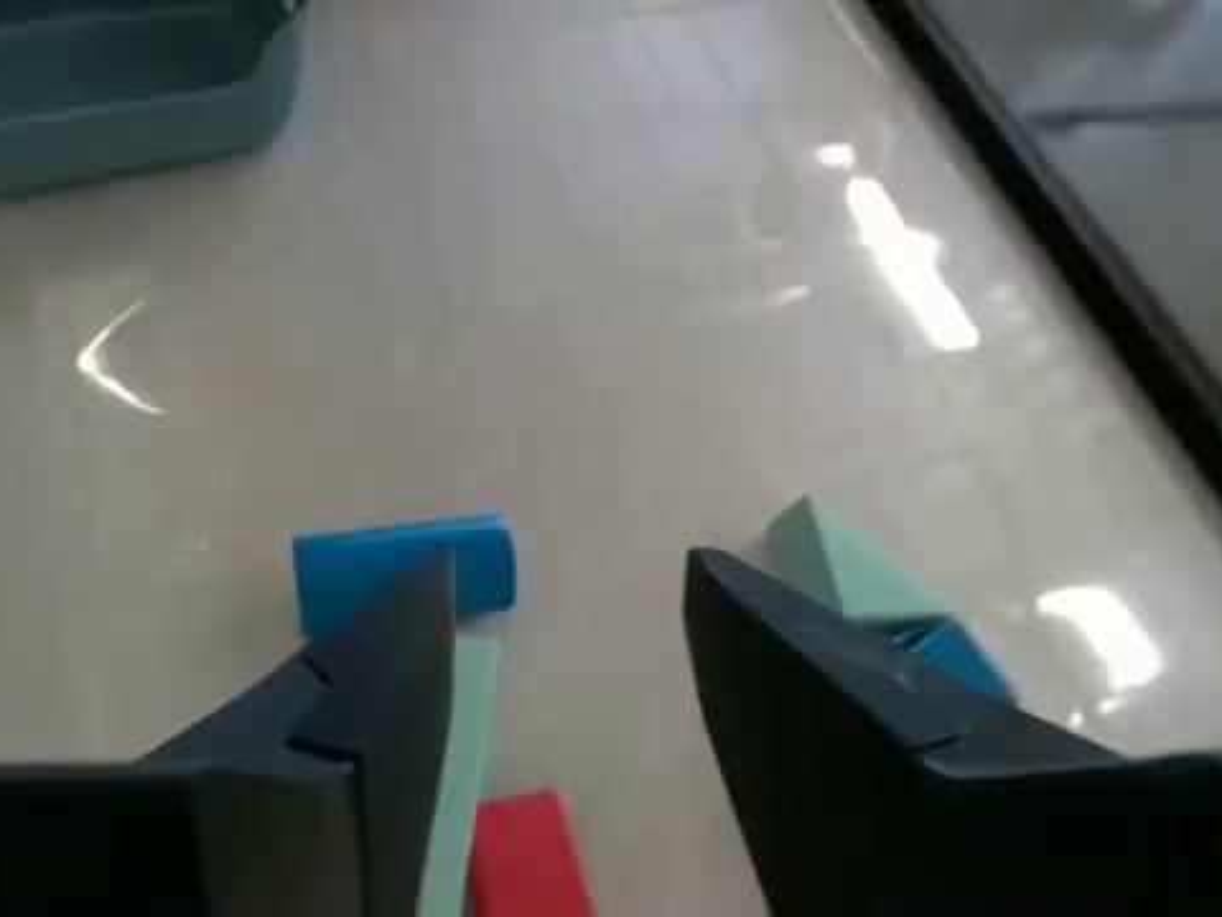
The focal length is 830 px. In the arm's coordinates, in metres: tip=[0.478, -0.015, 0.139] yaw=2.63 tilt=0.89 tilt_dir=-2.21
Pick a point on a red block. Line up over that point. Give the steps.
Red block: pixel (530, 854)
Spot straight below the gripper: (473, 768)
Offset right in the image ≈ 0.014 m
Offset up in the image ≈ -0.023 m
Image right, in the arm's axes = (cos(yaw), sin(yaw)) = (cos(2.63), sin(2.63)) = (-0.872, 0.490)
Image up, in the arm's axes = (-sin(yaw), cos(yaw)) = (-0.490, -0.872)
Move = offset right × image right + offset up × image up = 0.014 × (-0.872, 0.490) + (-0.023) × (-0.490, -0.872) = (-0.001, 0.027) m
Goal = tip + move = (0.478, -0.015) + (-0.001, 0.027) = (0.477, 0.012) m
Length of the move = √((-0.001)² + 0.027²) = 0.027 m
Lined up to begin with (within 0.02 m)? 0.027 ≥ 0.02, so no
